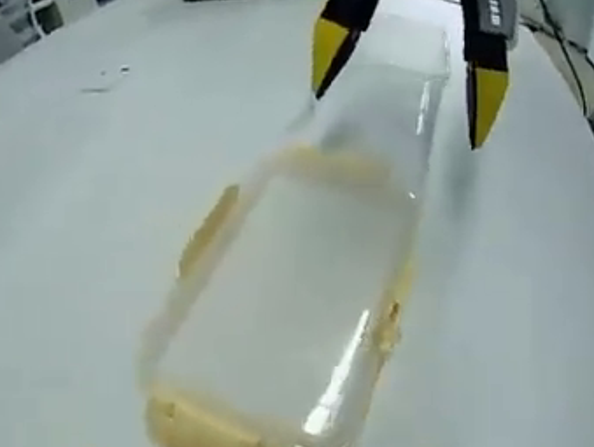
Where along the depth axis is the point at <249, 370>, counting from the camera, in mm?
158
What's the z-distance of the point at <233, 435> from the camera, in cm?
13.7
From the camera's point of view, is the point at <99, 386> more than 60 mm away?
Yes.
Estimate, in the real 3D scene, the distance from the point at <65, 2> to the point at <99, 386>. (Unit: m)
3.399
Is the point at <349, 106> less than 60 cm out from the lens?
Yes.
